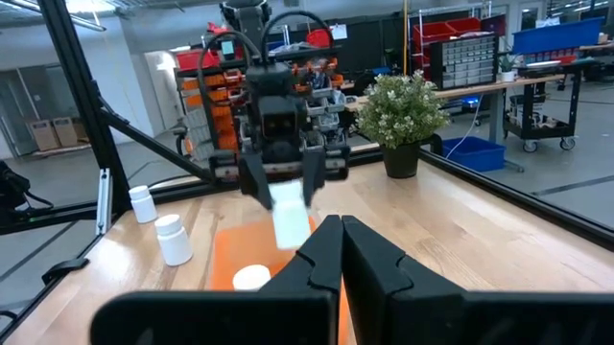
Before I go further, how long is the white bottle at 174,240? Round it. 8 cm
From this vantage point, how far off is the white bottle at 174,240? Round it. 48 cm
